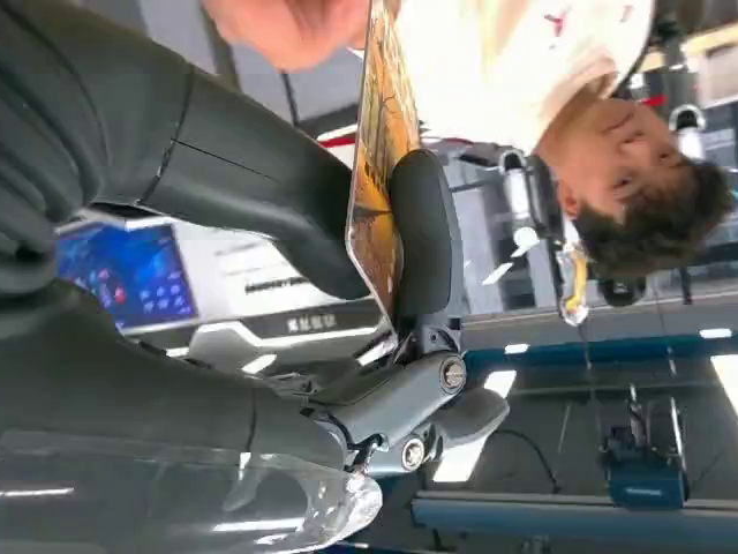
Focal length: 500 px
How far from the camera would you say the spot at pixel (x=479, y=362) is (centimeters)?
406.5 centimeters
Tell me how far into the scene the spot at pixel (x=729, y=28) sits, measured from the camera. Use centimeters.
194.5 centimeters
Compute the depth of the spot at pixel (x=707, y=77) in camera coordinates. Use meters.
2.294 meters
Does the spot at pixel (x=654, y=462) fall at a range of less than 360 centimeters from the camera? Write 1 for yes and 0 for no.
1
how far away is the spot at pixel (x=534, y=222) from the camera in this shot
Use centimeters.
184.4 centimeters
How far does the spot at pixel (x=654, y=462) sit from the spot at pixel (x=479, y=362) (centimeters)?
232.2 centimeters
